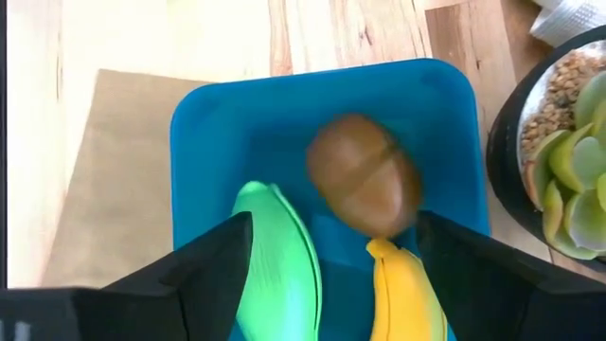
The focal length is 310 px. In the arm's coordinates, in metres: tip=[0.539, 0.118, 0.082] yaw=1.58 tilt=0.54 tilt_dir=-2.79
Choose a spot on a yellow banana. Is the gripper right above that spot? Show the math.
Yellow banana: at (407, 294)
Spot straight below the gripper: (348, 222)
Gap right in the picture ≈ 0.028 m
Gap up in the picture ≈ -0.034 m
Picture right, in the arm's axes = (cos(yaw), sin(yaw)) = (cos(1.58), sin(1.58)) = (-0.009, 1.000)
Picture up, in the arm's axes = (-sin(yaw), cos(yaw)) = (-1.000, -0.009)
Move = gap right · picture right + gap up · picture up = 0.028 · (-0.009, 1.000) + (-0.034) · (-1.000, -0.009) = (0.034, 0.028) m
New position = tip + move = (0.539, 0.118) + (0.034, 0.028) = (0.573, 0.146) m
Distance to move = √(0.034² + 0.028²) = 0.044 m
Lined up (within 0.02 m)? 0.044 ≥ 0.02, so no
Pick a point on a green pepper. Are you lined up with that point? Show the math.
Green pepper: at (279, 261)
Spot straight below the gripper: (348, 222)
Gap right in the picture ≈ -0.032 m
Gap up in the picture ≈ -0.019 m
Picture right, in the arm's axes = (cos(yaw), sin(yaw)) = (cos(1.58), sin(1.58)) = (-0.009, 1.000)
Picture up, in the arm's axes = (-sin(yaw), cos(yaw)) = (-1.000, -0.009)
Move = gap right · picture right + gap up · picture up = -0.032 · (-0.009, 1.000) + (-0.019) · (-1.000, -0.009) = (0.019, -0.032) m
New position = tip + move = (0.539, 0.118) + (0.019, -0.032) = (0.558, 0.086) m
Distance to move = √(0.019² + (-0.032)²) = 0.037 m
Lined up (within 0.02 m)? 0.037 ≥ 0.02, so no
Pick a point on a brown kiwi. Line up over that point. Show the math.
Brown kiwi: at (365, 182)
Spot straight below the gripper: (348, 222)
Gap right in the picture ≈ 0.008 m
Gap up in the picture ≈ 0.019 m
Picture right, in the arm's axes = (cos(yaw), sin(yaw)) = (cos(1.58), sin(1.58)) = (-0.009, 1.000)
Picture up, in the arm's axes = (-sin(yaw), cos(yaw)) = (-1.000, -0.009)
Move = gap right · picture right + gap up · picture up = 0.008 · (-0.009, 1.000) + 0.019 · (-1.000, -0.009) = (-0.019, 0.008) m
New position = tip + move = (0.539, 0.118) + (-0.019, 0.008) = (0.520, 0.126) m
Distance to move = √((-0.019)² + 0.008²) = 0.021 m
Lined up before the move (within 0.02 m)? 0.021 ≥ 0.02, so no
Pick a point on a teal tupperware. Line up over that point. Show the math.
Teal tupperware: at (323, 123)
Spot straight below the gripper: (348, 222)
Gap right in the picture ≈ -0.015 m
Gap up in the picture ≈ 0.054 m
Picture right, in the arm's axes = (cos(yaw), sin(yaw)) = (cos(1.58), sin(1.58)) = (-0.009, 1.000)
Picture up, in the arm's axes = (-sin(yaw), cos(yaw)) = (-1.000, -0.009)
Move = gap right · picture right + gap up · picture up = -0.015 · (-0.009, 1.000) + 0.054 · (-1.000, -0.009) = (-0.054, -0.015) m
New position = tip + move = (0.539, 0.118) + (-0.054, -0.015) = (0.485, 0.103) m
Distance to move = √((-0.054)² + (-0.015)²) = 0.056 m
Lined up before the move (within 0.02 m)? 0.056 ≥ 0.02, so no
